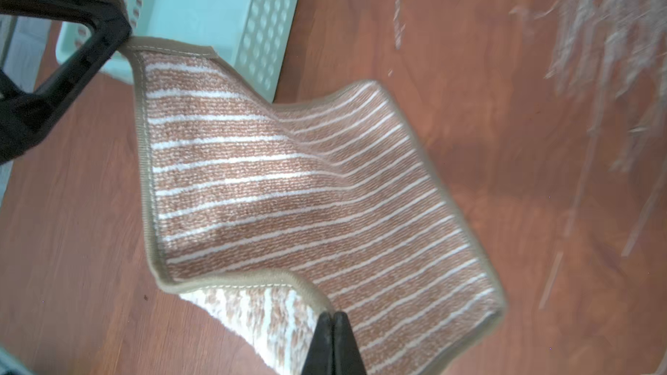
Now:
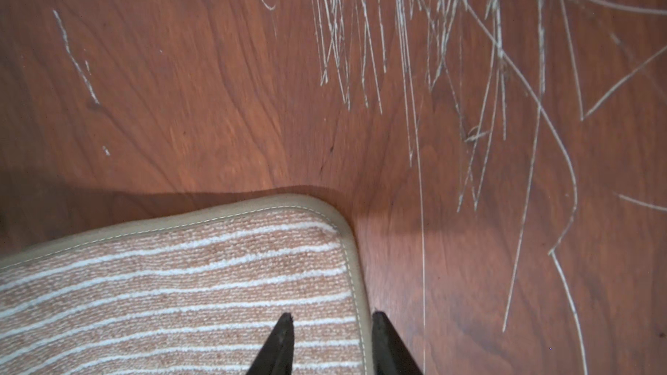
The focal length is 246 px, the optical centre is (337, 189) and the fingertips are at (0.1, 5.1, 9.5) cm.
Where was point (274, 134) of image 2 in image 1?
[505, 94]
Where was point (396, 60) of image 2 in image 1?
[597, 77]
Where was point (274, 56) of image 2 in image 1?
[520, 57]
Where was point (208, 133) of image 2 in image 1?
[462, 82]
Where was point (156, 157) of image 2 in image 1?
[420, 84]
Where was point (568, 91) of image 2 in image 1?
out of view
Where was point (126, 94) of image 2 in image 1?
[419, 49]
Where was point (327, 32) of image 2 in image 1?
[561, 53]
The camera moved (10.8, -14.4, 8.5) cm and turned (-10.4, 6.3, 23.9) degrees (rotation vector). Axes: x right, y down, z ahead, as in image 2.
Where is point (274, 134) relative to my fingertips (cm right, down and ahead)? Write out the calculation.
In image 1: (505, 94)
Lens distortion: small
Corrected for the turn = (505, 94) rotated by (10.4, -6.3, -23.9) degrees = (422, -13)
Disparity in x = 422 − 274 = 148 px
Pixels from centre = 422 − 337 = 85 px
Depth = (focal length × move right − pixels from centre × move ahead) / disparity = (246 × 10.8 − 85 × 8.5) / 148 = (2656.8 − 722.5) / 148 = 1934.3 / 148 = 13.1 cm
Right of the camera ≈ -3.4 cm
Down from the camera ≈ -2.7 cm
Offset = (right, down, depth) − fingertips = (-3.4, -2.7, 13.1) − (0.1, 5.1, 9.5) = (-3.5, -7.8, 3.6) cm
Between the fingers? no
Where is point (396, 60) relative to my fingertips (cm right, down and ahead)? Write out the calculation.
In image 1: (597, 77)
Lens distortion: small
Corrected for the turn = (597, 77) rotated by (10.4, -6.3, -23.9) degrees = (501, -66)
Disparity in y = -66 − 60 = -126 px
Pixels from centre = -66 − 189 = -255 px
Depth = (focal length × move down − pixels from centre × move ahead) / disparity = (246 × (-14.4) − (-255) × 8.5) / (-126) = (-3542.4 − (-2167.5)) / (-126) = -1374.9 / (-126) = 10.9 cm
Right of the camera ≈ 2.6 cm
Down from the camera ≈ -5.4 cm
Offset = (right, down, depth) − fingertips = (2.6, -5.4, 10.9) − (0.1, 5.1, 9.5) = (2.5, -10.5, 1.4) cm
Between the fingers? no
